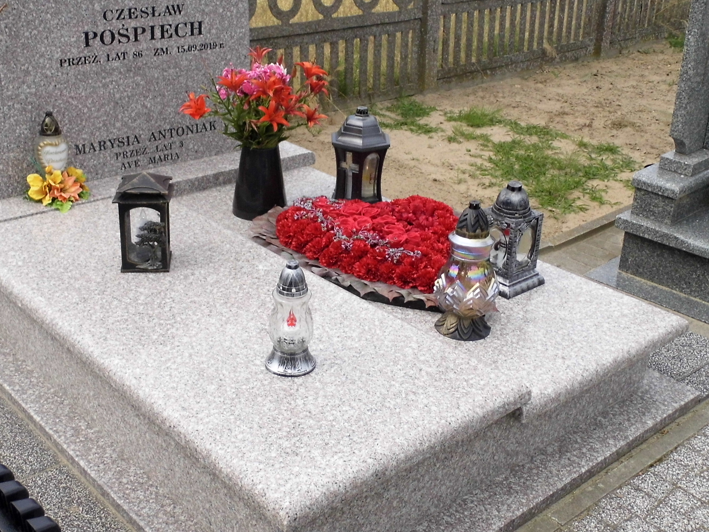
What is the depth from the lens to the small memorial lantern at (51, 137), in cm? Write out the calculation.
Edge pixels: (51, 112), (51, 166)
Physical span across the line of sight ~ 19.8 cm
Apparent span = 166 - 112 = 54 px
Focal length ~ 880 px
Distance = focal length * physical span / apparent span = 880 * 19.8 / 54 = 322.7 cm
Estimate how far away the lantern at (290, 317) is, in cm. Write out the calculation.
Edge pixels: (290, 259), (290, 376)
Physical span across the line of sight ~ 28.3 cm
Apparent span = 376 - 259 = 117 px
Distance = focal length * physical span / apparent span = 880 * 28.3 / 117 = 212.9 cm
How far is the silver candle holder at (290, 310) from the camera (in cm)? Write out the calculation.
Edge pixels: (290, 259), (290, 376)
Physical span across the line of sight ~ 28.5 cm
Apparent span = 376 - 259 = 117 px
Distance = focal length * physical span / apparent span = 880 * 28.5 / 117 = 214.4 cm
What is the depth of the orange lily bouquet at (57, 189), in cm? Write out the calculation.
Edge pixels: (27, 192), (89, 192)
Physical span across the line of sight ~ 22.5 cm
Apparent span = 89 - 27 = 62 px
Distance = focal length * physical span / apparent span = 880 * 22.5 / 62 = 319.4 cm
